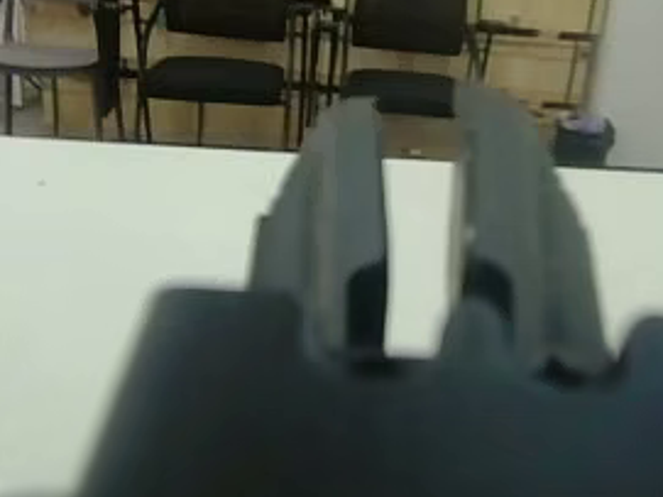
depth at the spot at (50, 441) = 0.30 m
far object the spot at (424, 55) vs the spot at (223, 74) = the spot at (424, 55)
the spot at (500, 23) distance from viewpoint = 2.90 m
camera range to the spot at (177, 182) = 0.57 m
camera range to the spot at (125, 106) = 2.69 m
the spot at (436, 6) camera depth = 2.67 m
